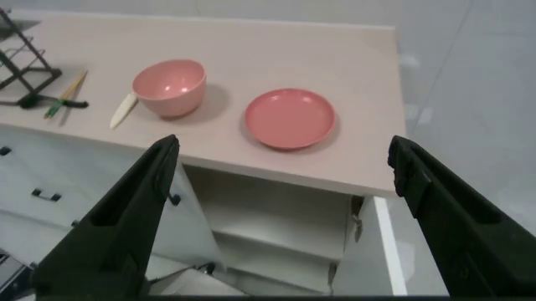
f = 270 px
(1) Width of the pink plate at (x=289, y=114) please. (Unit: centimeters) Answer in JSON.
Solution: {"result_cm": 16.4}
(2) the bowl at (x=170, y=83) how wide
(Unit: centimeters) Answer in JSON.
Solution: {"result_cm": 14.8}
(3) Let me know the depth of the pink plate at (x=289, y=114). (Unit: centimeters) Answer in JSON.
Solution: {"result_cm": 53.5}
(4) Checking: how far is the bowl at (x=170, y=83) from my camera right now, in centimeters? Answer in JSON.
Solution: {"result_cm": 59.1}
